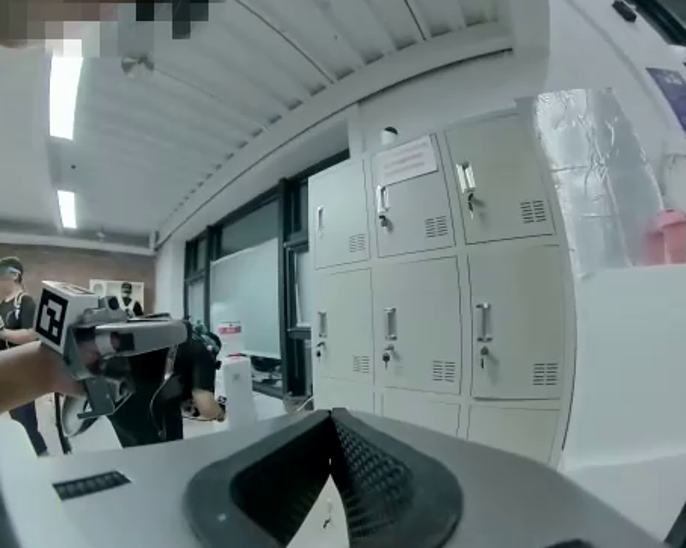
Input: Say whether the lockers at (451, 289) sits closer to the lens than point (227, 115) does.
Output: yep
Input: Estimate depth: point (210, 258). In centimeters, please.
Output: It's 312.8 centimeters away.
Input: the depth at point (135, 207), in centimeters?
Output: Maybe 275.8 centimeters.
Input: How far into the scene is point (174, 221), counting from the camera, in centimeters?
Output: Around 325.2 centimeters.
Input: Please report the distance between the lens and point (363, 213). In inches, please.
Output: I'd say 33.7 inches.
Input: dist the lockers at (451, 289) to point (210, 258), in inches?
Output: Estimated: 133.0 inches.
